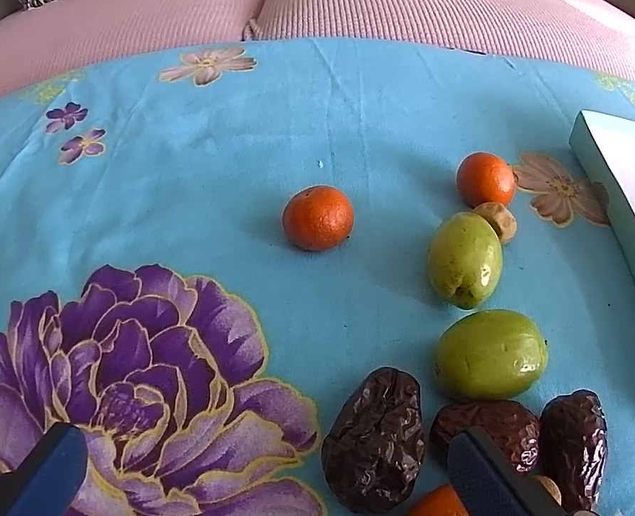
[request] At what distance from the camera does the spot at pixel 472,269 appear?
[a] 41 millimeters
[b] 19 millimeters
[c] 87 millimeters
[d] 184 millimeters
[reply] d
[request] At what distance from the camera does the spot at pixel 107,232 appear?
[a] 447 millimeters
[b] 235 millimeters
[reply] b
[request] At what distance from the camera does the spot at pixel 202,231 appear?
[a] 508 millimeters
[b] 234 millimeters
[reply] b
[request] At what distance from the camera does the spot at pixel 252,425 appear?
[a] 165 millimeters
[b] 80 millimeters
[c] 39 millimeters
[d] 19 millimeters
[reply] a
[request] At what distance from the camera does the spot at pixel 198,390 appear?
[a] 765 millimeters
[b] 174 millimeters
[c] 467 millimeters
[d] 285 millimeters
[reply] b
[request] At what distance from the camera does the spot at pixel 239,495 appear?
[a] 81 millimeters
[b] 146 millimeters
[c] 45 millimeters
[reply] b
